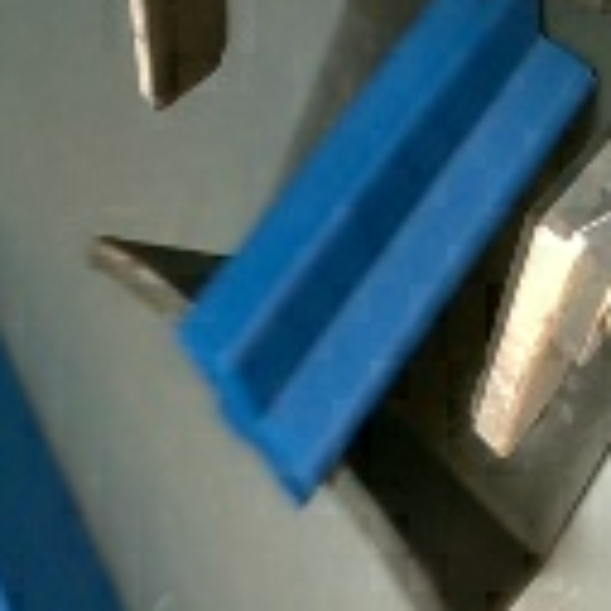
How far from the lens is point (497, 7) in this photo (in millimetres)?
178

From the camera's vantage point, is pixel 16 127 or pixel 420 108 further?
pixel 16 127

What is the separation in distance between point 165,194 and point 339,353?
141mm

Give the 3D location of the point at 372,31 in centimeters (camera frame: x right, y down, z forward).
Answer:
(2.0, -6.3, 23.5)

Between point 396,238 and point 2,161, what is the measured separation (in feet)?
0.736

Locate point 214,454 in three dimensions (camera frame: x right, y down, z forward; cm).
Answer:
(-3.3, 4.0, 27.0)

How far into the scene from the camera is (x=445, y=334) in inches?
8.69

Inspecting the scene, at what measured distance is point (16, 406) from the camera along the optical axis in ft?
1.021

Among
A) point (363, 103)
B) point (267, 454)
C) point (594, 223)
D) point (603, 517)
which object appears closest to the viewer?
point (594, 223)

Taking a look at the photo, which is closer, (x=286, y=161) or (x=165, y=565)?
(x=286, y=161)

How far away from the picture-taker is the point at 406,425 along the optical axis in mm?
226

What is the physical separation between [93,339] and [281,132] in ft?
0.337

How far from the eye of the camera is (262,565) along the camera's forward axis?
0.848ft

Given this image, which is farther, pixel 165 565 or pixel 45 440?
pixel 45 440

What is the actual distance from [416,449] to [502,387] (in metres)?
0.096

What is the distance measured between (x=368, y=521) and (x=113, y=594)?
15.4 centimetres

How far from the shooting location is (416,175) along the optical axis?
17.2 centimetres

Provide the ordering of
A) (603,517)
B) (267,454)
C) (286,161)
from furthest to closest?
(286,161) > (603,517) > (267,454)

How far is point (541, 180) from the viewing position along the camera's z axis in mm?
206

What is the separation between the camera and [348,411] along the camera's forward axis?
15.6 cm

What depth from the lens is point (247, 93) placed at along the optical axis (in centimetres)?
26.5

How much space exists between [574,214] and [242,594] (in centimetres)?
18.9

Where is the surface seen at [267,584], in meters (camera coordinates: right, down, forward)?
(-0.013, 0.073, 0.257)
